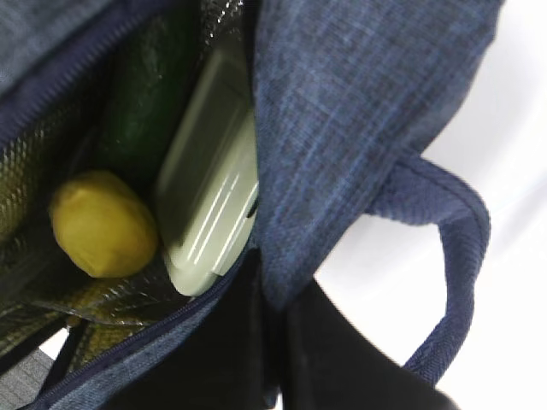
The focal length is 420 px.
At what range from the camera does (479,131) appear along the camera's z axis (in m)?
0.27

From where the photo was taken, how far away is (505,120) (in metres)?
0.27

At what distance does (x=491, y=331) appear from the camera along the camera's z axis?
28.5 cm

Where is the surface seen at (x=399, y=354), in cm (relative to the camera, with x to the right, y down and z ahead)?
(8.8, 11.7, 29.9)

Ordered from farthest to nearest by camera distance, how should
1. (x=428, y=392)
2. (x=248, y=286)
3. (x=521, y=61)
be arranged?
(x=521, y=61) → (x=248, y=286) → (x=428, y=392)

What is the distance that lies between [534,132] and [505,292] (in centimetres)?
10.6

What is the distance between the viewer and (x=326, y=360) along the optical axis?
0.225 ft

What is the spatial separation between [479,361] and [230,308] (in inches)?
10.57

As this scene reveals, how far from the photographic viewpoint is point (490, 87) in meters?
0.27

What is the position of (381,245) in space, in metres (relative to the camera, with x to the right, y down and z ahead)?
(0.075, 0.040, 0.297)

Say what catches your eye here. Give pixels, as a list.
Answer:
- yellow lemon (103, 224)
- lunch box (209, 192)
- dark green cucumber (149, 95)

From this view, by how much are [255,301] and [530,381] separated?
10.97 inches

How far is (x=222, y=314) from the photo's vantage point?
0.09 m

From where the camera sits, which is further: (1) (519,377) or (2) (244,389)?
(1) (519,377)

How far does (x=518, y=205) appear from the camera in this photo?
272 mm

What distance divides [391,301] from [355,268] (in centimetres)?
3.3

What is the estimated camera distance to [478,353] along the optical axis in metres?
0.29

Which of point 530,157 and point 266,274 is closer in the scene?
point 266,274
